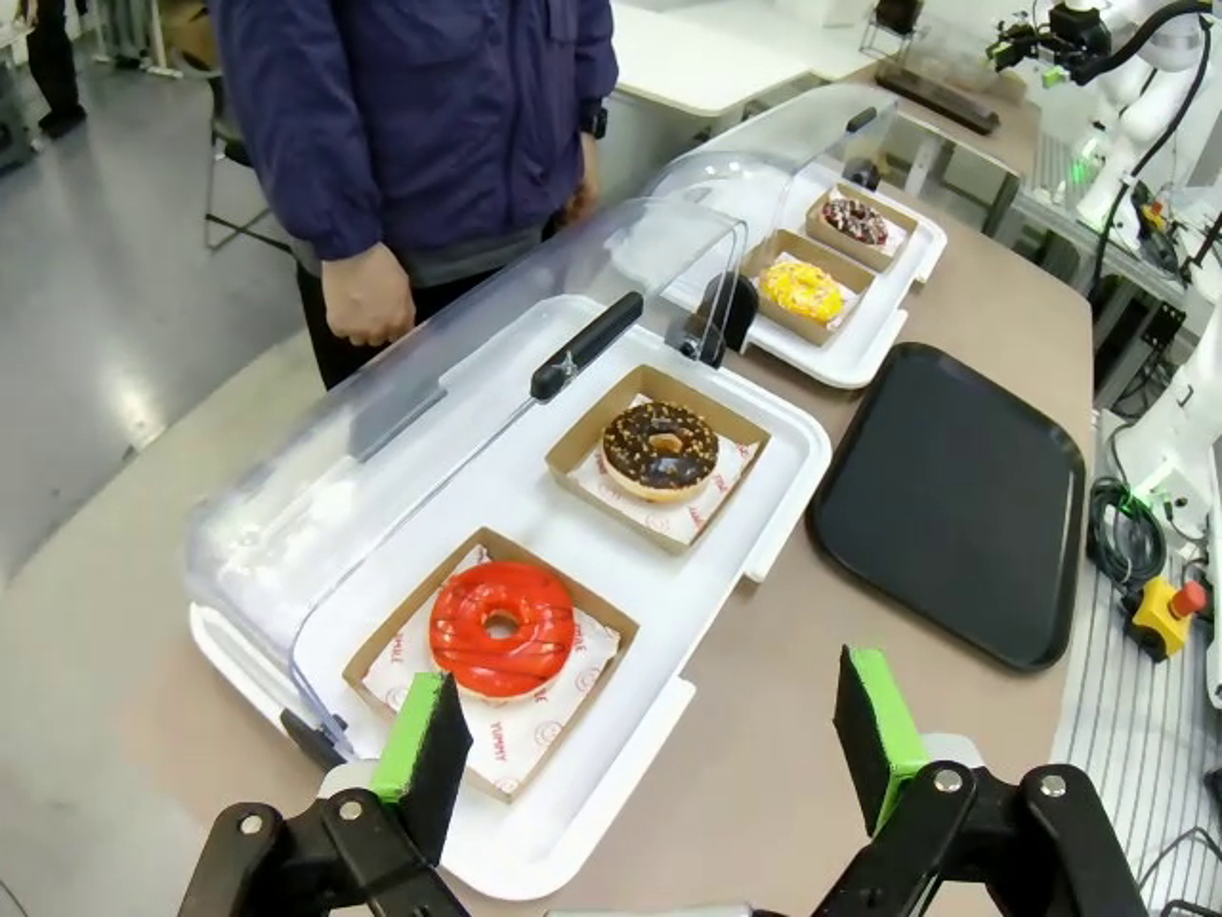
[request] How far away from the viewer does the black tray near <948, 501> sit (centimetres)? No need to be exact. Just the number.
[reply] 58
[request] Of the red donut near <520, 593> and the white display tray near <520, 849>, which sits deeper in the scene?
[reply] red donut
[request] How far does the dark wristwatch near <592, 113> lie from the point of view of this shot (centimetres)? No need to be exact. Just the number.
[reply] 74
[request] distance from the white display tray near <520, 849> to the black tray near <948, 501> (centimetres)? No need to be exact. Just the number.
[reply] 47
